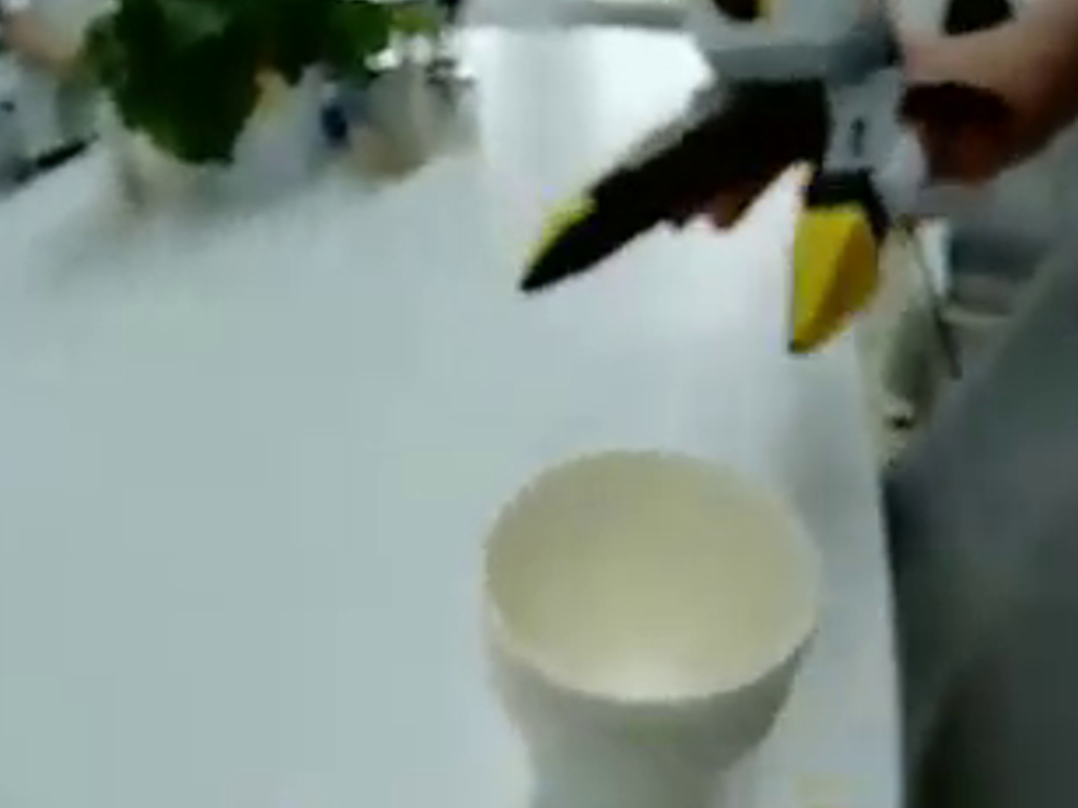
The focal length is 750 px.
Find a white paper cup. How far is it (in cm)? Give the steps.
Pixel: (649, 582)
Endpoints: (491, 640), (806, 640)
Size in pixels = 806 - 491 = 315 px
Real size: about 6.4 cm
Depth = focal length * real size / size in pixels = 750 * 6.4 / 315 = 15.2 cm
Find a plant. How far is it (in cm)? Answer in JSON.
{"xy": [204, 22], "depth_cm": 51.2}
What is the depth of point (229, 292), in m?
0.534
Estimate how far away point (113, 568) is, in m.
0.322
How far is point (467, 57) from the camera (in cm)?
130.5
